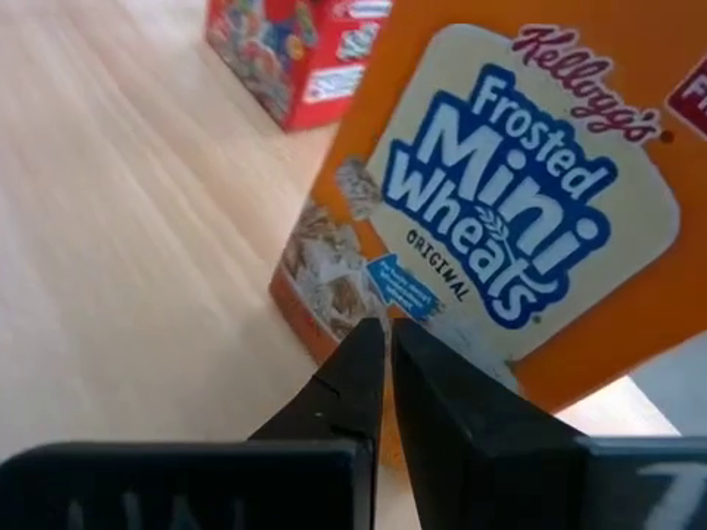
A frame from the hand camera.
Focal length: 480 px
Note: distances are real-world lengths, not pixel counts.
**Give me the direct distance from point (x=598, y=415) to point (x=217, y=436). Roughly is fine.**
About 13cm

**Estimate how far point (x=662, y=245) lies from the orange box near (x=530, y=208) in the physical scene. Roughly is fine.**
About 2cm

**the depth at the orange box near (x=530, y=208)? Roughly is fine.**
About 8cm

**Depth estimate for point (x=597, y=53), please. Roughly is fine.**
About 6cm

